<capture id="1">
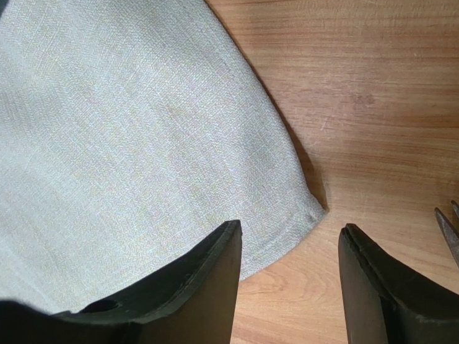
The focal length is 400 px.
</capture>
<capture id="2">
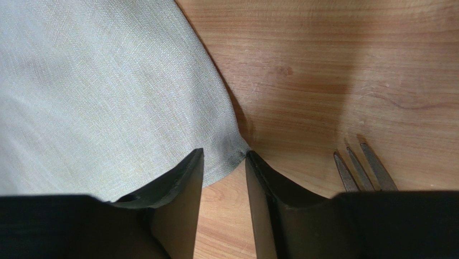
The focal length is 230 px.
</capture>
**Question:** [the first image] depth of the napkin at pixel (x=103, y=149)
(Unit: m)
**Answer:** 0.240 metres.

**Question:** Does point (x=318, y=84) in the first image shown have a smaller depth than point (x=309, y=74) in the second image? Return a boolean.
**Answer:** False

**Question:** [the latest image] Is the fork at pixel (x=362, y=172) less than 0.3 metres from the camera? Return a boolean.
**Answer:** True

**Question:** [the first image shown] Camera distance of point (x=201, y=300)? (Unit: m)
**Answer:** 0.088 metres.

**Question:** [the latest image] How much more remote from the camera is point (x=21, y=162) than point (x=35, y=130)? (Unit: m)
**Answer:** 0.040 metres.

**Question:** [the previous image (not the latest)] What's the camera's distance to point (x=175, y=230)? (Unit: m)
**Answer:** 0.230 metres.

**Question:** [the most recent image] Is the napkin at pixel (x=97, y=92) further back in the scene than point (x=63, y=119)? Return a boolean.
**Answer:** False

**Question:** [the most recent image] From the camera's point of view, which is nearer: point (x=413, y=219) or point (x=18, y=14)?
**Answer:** Point (x=413, y=219).

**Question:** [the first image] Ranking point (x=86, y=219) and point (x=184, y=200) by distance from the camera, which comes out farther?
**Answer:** Point (x=86, y=219).

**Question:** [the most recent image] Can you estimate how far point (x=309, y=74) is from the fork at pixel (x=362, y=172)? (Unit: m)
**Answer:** 0.060 metres.

